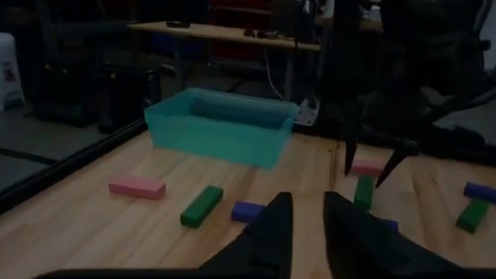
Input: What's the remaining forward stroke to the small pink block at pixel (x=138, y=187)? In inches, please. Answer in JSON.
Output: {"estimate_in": 11.7}
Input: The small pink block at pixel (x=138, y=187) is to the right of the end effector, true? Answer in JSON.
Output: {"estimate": false}
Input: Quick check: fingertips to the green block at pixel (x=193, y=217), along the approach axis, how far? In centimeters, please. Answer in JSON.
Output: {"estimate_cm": 23.9}
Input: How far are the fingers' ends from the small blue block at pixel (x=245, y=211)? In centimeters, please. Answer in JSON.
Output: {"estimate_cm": 30.9}
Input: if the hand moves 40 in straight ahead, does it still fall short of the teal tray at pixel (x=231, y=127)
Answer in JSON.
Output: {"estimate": false}
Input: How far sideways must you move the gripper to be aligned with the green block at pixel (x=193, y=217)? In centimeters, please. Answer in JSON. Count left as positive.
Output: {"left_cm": 12.1}
